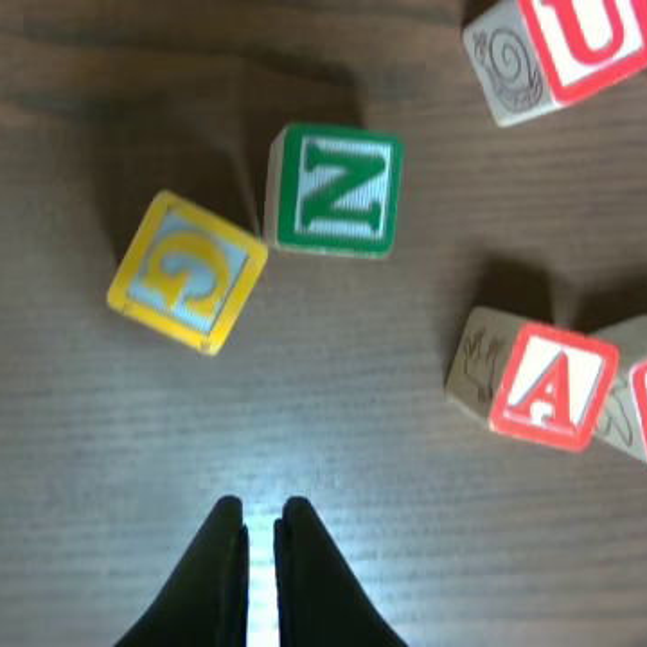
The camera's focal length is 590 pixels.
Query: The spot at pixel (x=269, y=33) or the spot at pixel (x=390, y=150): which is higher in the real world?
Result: The spot at pixel (x=390, y=150).
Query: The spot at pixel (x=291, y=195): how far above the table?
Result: 0.030m.
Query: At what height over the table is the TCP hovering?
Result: 0.082m.
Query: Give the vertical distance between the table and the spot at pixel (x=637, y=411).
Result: 0.029m.
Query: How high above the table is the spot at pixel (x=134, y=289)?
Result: 0.031m.
